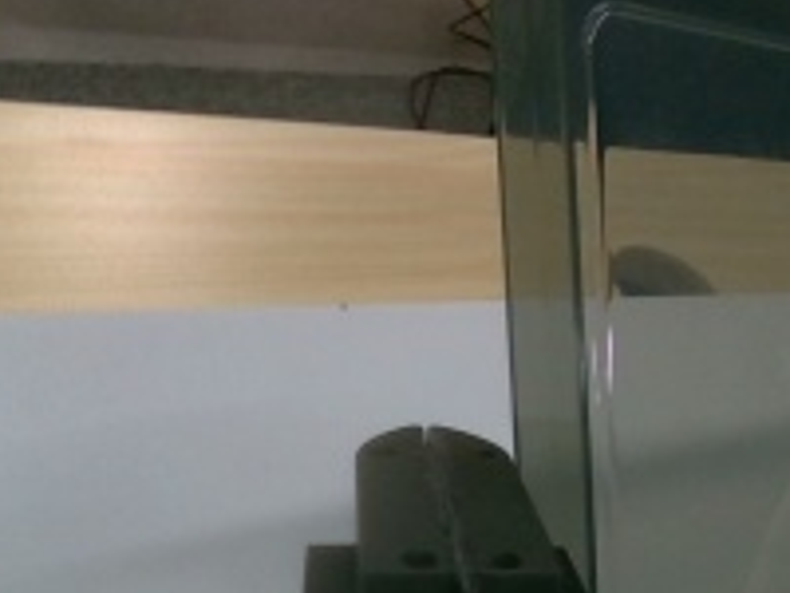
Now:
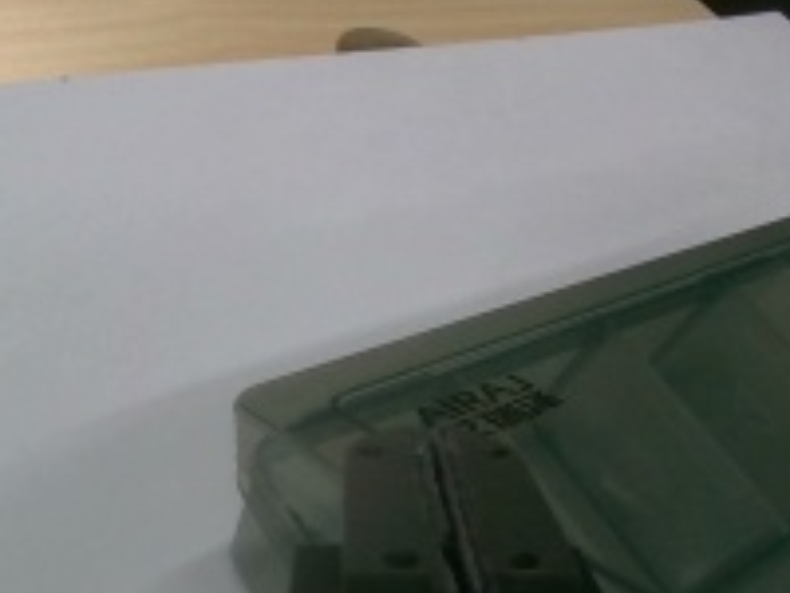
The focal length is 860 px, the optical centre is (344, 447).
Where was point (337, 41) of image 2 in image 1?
[608, 263]
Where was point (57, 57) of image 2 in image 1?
[311, 253]
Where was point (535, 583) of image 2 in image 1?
on the gripper
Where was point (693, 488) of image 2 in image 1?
out of view
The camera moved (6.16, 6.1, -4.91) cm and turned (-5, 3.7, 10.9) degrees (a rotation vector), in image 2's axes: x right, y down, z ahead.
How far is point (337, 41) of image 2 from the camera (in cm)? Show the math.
Match in image 1: (608, 263)
Lens distortion: small
Without the rotation = (608, 263) rotated by (5, -3.7, -10.9) degrees = (508, 145)
Disparity in x = 508 - 337 = 171 px
Pixels from centre = 508 - 344 = 164 px
Depth = (focal length * move right - pixels from centre * move ahead) / disparity = (860 * 6.16 - 164 * (-4.91)) / 171 = (5297.6 - (-805.24)) / 171 = 6102.84 / 171 = 35.7 cm
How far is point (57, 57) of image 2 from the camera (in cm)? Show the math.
Match in image 1: (311, 253)
Lens distortion: small
Without the rotation = (311, 253) rotated by (5, -3.7, -10.9) degrees = (210, 187)
Disparity in x = 210 - 57 = 153 px
Pixels from centre = 210 - 344 = -134 px
Depth = (focal length * move right - pixels from centre * move ahead) / disparity = (860 * 6.16 - (-134) * (-4.91)) / 153 = (5297.6 - 657.94) / 153 = 4639.66 / 153 = 30.3 cm
